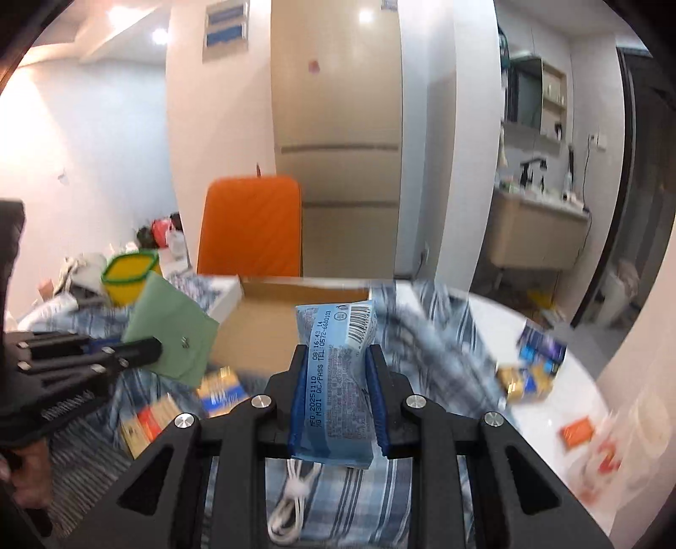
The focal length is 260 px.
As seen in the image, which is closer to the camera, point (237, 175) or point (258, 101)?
point (258, 101)

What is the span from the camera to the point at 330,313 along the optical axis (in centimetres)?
13.3

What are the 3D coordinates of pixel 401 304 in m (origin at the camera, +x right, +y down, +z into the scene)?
(0.116, 0.035, 0.462)

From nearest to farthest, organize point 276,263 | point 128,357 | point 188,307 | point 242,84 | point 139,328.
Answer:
point 128,357
point 139,328
point 188,307
point 276,263
point 242,84

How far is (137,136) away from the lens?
2.00m

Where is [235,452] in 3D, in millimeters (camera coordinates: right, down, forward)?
(-27, 44, 54)

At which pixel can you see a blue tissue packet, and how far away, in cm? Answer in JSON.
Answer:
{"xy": [334, 372], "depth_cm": 11.0}

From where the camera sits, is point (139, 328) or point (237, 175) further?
point (237, 175)

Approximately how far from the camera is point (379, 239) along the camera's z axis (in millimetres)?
1133

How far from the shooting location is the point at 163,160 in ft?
8.17

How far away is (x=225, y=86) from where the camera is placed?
3.697 feet

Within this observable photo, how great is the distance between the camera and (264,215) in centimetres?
66.8

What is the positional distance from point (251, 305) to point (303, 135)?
0.77m

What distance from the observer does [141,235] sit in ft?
7.74

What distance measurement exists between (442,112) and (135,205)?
10.609ft

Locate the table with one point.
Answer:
(549, 406)

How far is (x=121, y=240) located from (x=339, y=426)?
3336mm

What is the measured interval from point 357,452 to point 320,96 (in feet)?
3.51

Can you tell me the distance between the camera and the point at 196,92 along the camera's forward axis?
112.4cm
